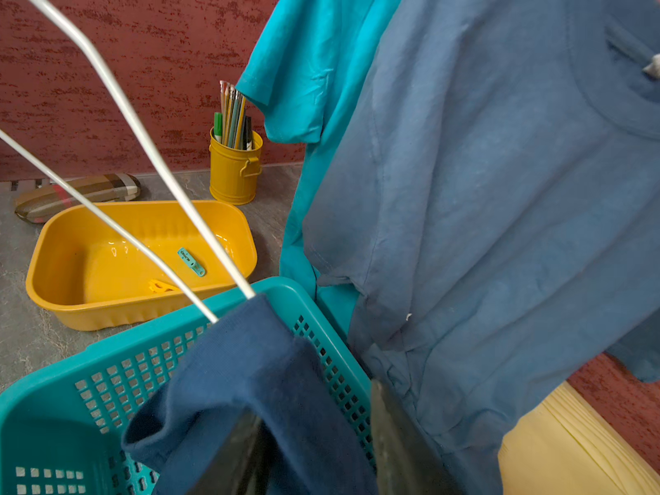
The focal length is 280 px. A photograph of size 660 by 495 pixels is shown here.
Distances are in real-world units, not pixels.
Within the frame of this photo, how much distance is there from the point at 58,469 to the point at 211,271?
0.250 m

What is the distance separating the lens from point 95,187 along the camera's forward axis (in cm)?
42.4

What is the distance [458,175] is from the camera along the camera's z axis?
0.250m

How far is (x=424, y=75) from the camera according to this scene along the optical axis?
0.205m

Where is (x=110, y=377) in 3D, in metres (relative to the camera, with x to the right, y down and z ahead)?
(-0.189, 0.104, 0.232)

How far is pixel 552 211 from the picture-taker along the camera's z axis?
26.8cm

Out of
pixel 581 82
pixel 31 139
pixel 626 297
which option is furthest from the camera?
pixel 31 139

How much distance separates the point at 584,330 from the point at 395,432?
0.349 meters

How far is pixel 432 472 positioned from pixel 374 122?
218mm

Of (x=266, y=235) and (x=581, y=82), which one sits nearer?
(x=581, y=82)

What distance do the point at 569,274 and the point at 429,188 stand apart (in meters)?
0.175

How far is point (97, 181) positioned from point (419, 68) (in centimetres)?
49.6

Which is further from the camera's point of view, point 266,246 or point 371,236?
point 266,246

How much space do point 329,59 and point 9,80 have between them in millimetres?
511

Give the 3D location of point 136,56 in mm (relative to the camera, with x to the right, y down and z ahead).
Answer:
(-340, -312, 467)

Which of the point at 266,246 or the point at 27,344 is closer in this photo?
the point at 27,344

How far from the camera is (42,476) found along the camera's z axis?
19.2cm

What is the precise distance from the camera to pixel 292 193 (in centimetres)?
63.8

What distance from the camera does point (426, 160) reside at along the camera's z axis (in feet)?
0.744

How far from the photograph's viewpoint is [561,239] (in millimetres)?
280

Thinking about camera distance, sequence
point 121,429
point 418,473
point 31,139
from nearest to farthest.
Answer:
point 418,473
point 121,429
point 31,139

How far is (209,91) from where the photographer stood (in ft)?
1.860

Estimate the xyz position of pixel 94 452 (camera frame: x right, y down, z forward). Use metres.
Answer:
(-0.215, 0.174, 0.247)
